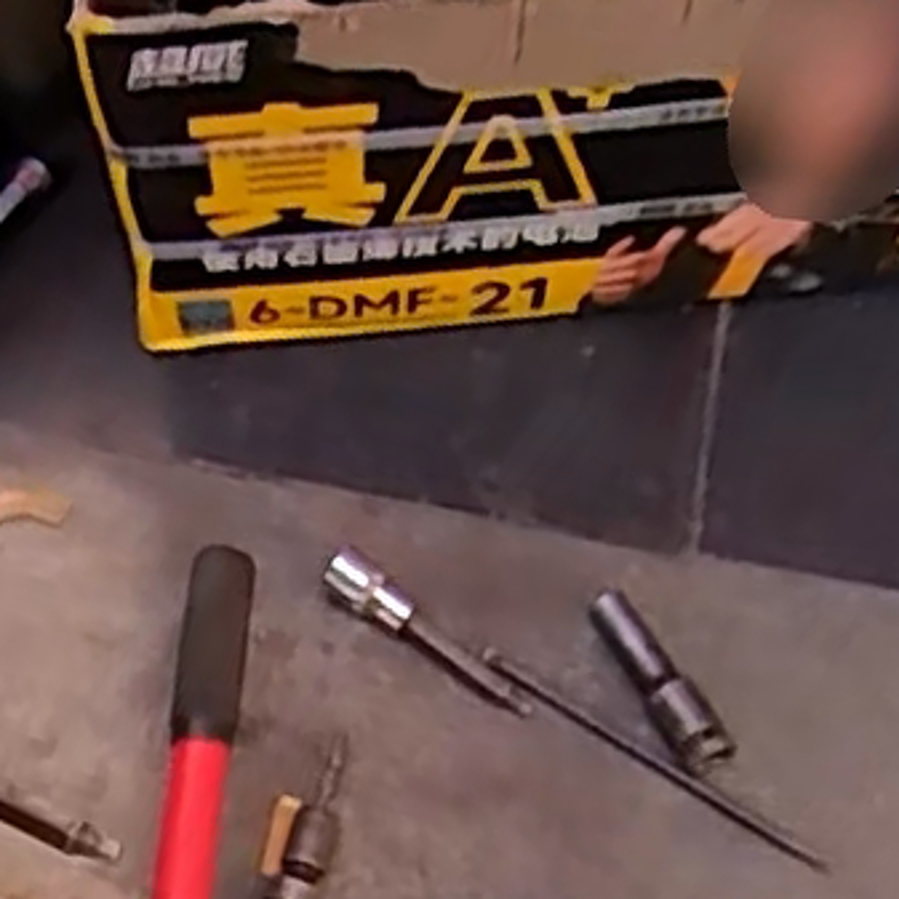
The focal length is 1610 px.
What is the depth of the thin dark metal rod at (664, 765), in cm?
63.9
